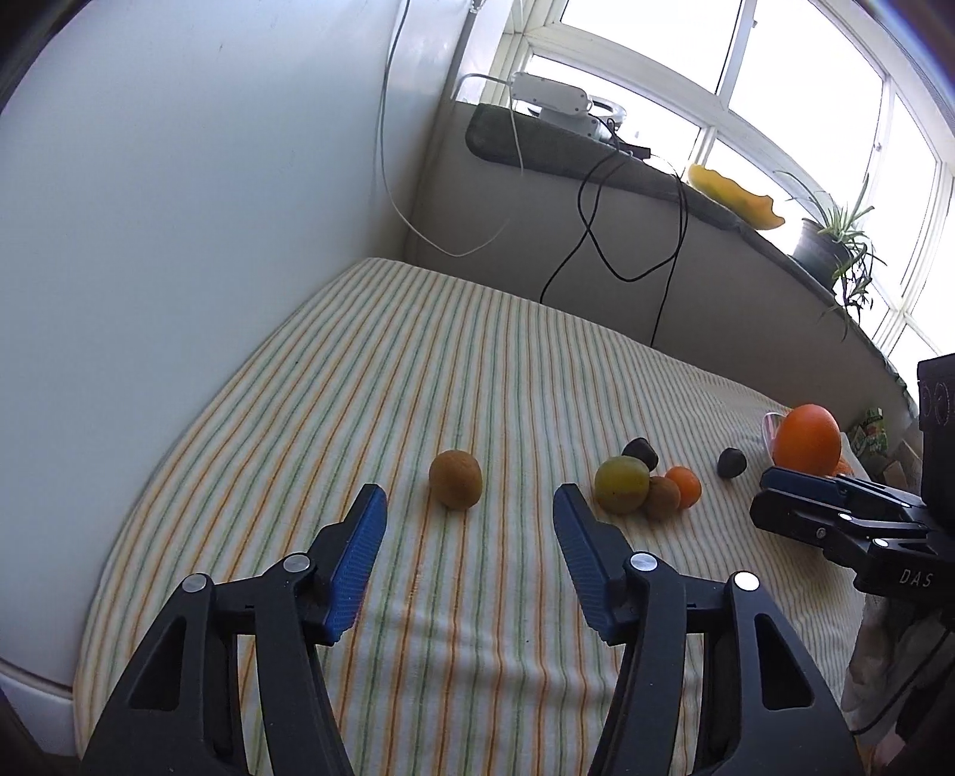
toward the striped cloth seen at x=454, y=358, the camera-relative depth direction for the brown kiwi: farther
The way the striped cloth seen at x=454, y=358 must go, vertically in the frame, to land at the brown kiwi is down.
